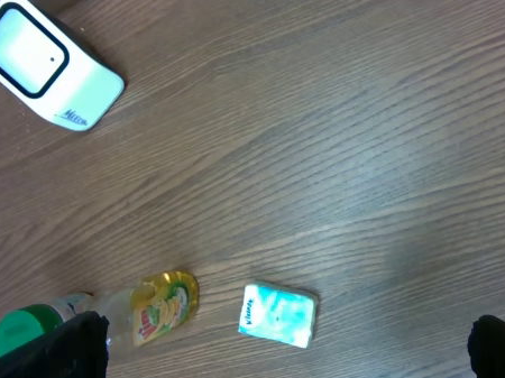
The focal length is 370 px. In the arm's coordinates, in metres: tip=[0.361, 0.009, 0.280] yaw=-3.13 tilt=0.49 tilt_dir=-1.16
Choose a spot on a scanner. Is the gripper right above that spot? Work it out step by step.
Scanner: at (44, 61)
Spot straight below the gripper: (355, 240)
Offset right in the picture ≈ -0.330 m
Offset up in the picture ≈ 0.192 m
Picture right, in the arm's axes = (cos(yaw), sin(yaw)) = (cos(-3.13), sin(-3.13)) = (-1.000, -0.012)
Picture up, in the arm's axes = (-sin(yaw), cos(yaw)) = (0.012, -1.000)
Move = offset right · picture right + offset up · picture up = -0.330 · (-1.000, -0.012) + 0.192 · (0.012, -1.000) = (0.332, -0.188) m
New position = tip + move = (0.361, 0.009) + (0.332, -0.188) = (0.693, -0.179) m
Length of the move = √(0.332² + (-0.188)²) = 0.382 m
Lined up (within 0.02 m)? 0.382 ≥ 0.02, so no
